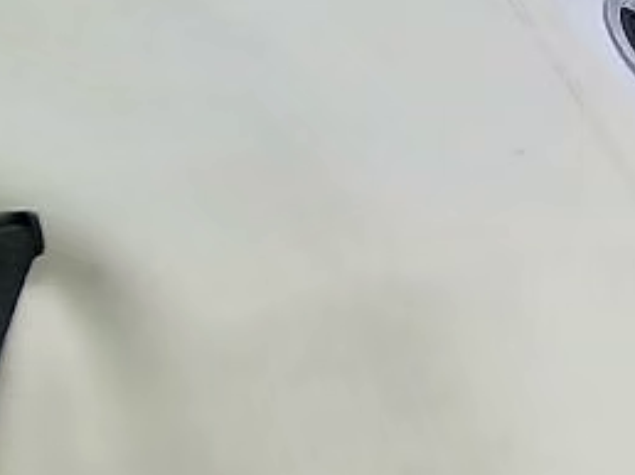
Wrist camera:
the spot at (340, 232) camera depth ... 12.6 cm
the spot at (335, 25) z distance from camera ... 16.1 cm
the spot at (360, 47)–the spot at (146, 158) distance ... 6.3 cm
the spot at (25, 210) camera depth ... 10.5 cm
dist the spot at (136, 372) to the spot at (436, 267) ... 5.5 cm
farther target (the spot at (360, 47), the spot at (436, 267)) ... The spot at (360, 47)
